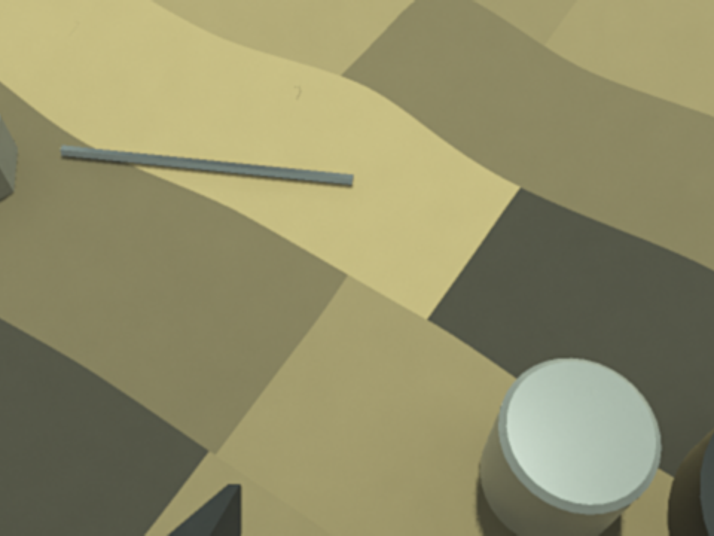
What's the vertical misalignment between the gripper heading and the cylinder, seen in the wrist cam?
up 0.9 cm
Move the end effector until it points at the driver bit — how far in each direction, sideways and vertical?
left 6.8 cm, then up 5.9 cm
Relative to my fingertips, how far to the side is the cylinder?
right 1.5 cm
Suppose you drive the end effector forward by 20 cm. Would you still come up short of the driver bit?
no
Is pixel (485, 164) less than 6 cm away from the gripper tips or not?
no
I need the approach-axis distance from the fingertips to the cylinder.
roughly 0.8 cm
